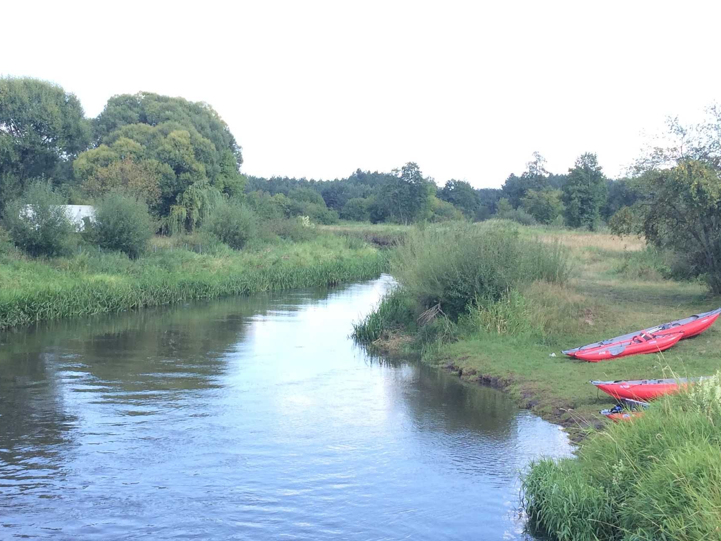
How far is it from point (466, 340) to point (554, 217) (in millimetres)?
59024

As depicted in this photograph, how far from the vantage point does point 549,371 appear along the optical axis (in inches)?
743

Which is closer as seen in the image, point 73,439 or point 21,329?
point 73,439

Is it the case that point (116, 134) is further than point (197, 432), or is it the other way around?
point (116, 134)

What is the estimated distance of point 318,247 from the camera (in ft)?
179

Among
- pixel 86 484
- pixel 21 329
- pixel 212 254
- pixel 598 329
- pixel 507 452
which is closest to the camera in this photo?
pixel 86 484

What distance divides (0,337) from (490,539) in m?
18.5

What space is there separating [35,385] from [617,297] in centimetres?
1782

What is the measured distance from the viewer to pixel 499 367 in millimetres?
19914

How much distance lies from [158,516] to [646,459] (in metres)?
5.68

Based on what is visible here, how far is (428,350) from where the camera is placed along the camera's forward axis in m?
23.1

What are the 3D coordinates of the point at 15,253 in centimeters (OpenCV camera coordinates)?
(-1262, -61, 3136)

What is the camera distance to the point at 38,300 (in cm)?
2792

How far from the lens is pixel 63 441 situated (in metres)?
13.9

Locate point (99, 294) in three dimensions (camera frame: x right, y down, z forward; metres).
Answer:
(-9.33, 0.86, 30.84)

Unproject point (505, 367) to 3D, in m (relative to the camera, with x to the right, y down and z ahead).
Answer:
(3.19, 2.14, 19.78)

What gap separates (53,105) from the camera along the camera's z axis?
42.0 meters

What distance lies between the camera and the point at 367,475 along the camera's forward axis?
41.8 ft

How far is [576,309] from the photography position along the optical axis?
23.2 meters

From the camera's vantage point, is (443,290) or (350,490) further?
(443,290)

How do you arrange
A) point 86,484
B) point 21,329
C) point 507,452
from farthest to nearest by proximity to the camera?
point 21,329 → point 507,452 → point 86,484

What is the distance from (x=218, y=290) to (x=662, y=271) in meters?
18.2

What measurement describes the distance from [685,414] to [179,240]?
36734 millimetres
